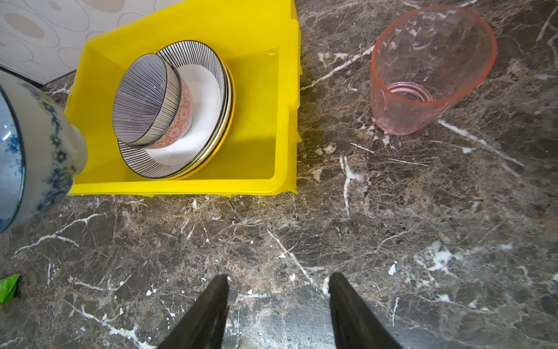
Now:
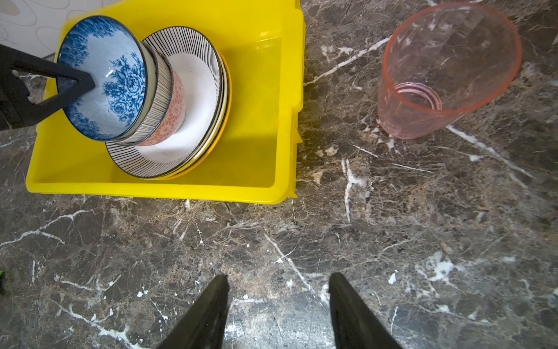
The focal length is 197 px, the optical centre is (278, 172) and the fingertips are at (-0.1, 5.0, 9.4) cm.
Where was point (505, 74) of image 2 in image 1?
[483, 67]
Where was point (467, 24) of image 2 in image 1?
[448, 25]
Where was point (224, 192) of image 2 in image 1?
[227, 185]
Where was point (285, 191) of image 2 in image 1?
[284, 181]
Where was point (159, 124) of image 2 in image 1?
[168, 128]
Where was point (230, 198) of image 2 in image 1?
[233, 190]
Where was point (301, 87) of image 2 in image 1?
[298, 88]
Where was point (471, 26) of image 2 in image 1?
[452, 27]
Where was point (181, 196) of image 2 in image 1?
[188, 190]
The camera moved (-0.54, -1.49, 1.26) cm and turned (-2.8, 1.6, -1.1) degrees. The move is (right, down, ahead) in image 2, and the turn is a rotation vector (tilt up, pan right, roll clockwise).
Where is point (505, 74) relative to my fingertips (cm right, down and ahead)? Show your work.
Same point in image 1: (483, 67)
Lens distortion: small
With the camera's turn undone = (483, 67) rotated by (2.8, -1.6, 1.1) degrees = (479, 61)
Parallax in x = 479 - 505 = -26 px
Pixels from centre = 479 - 278 = 201 px
Depth = (focal length · move right - pixels from centre · move ahead) / parallax = (197 · (-0.54) - 201 · 1.26) / (-26) = (-106.38 - 253.26) / (-26) = -359.64 / (-26) = 13.8 cm
Right of the camera ≈ 16.0 cm
Down from the camera ≈ -6.5 cm
Offset = (right, down, depth) - fingertips = (16.0, -6.5, 13.8) - (-0.1, 5.0, 9.4) = (16.1, -11.5, 4.4) cm
Between the fingers? no
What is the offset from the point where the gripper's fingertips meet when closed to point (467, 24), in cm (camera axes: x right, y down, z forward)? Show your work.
Same point in image 1: (448, 25)
Lens distortion: small, but non-square pixels can throw off triangulation
Estimated depth ≈ 15.2 cm
Right of the camera ≈ 14.7 cm
Down from the camera ≈ -10.8 cm
Offset = (right, down, depth) - fingertips = (14.7, -10.8, 15.2) - (-0.1, 5.0, 9.4) = (14.8, -15.8, 5.8) cm
Between the fingers? no
